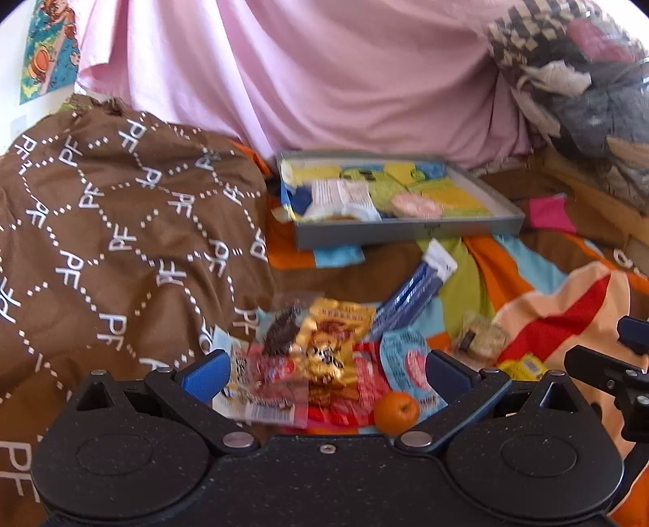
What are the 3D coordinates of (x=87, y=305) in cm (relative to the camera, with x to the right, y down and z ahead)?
(-19.7, 2.1, 19.0)

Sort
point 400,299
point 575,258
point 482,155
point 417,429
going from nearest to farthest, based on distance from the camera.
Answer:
1. point 417,429
2. point 400,299
3. point 575,258
4. point 482,155

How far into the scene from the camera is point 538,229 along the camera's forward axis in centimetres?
39.2

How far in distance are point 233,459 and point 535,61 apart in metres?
0.610

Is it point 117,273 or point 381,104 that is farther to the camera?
point 381,104

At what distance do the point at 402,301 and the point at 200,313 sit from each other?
18.8 cm

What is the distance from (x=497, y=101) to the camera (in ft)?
1.781

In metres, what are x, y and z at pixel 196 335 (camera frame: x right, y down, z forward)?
(-0.101, 0.043, 0.216)

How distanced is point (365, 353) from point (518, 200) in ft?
1.236

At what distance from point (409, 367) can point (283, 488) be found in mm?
228

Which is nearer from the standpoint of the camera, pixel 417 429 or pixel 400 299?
pixel 417 429

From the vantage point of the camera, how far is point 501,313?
12.23 inches

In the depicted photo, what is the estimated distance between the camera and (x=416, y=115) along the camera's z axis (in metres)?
0.512

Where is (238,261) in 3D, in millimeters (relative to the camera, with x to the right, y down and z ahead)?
(-88, -17, 291)

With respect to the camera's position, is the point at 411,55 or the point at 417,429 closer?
the point at 417,429

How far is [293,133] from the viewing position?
47.7 centimetres

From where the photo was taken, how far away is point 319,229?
32.3cm

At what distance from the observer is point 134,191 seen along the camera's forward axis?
0.268 metres

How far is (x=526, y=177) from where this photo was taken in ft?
1.510

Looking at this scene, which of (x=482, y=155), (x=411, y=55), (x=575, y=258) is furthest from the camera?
(x=482, y=155)

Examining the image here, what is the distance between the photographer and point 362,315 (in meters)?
0.283

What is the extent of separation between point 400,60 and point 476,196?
1.006 ft

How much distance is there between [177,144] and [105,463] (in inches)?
12.53
